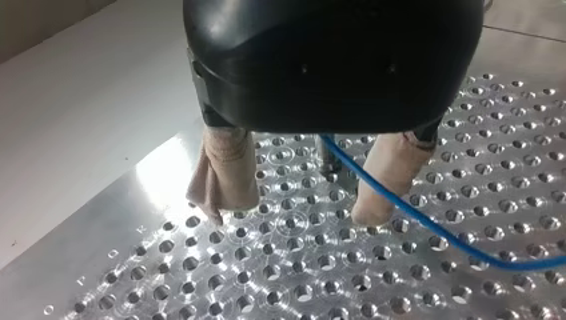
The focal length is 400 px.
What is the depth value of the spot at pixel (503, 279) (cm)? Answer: 19
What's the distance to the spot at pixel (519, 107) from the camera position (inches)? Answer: 10
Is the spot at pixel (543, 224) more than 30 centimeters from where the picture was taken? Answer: Nope.
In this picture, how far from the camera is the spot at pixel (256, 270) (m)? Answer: 0.21
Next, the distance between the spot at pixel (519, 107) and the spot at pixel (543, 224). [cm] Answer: 10
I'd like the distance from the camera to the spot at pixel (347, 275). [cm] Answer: 20
